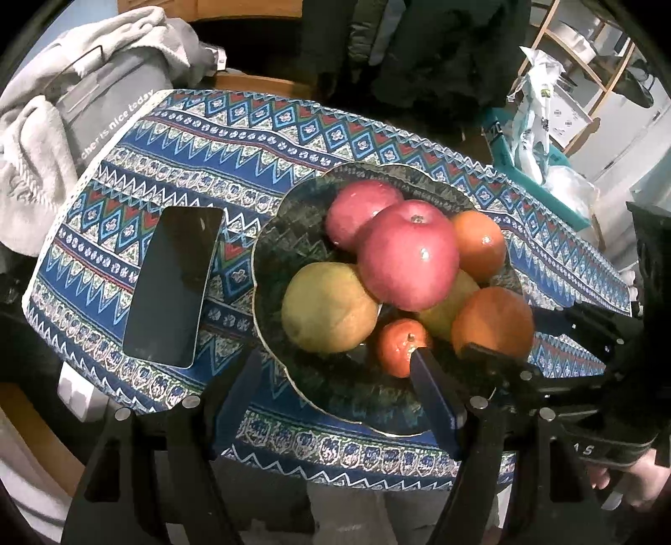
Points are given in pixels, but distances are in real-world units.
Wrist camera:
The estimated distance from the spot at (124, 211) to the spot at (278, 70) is 25.2 inches.
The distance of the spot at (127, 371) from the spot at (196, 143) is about 10.4 inches.
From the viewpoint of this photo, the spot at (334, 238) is 8.6 inches away.
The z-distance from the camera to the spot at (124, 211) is 8.2 inches.
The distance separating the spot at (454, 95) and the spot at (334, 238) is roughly 20.6 inches.
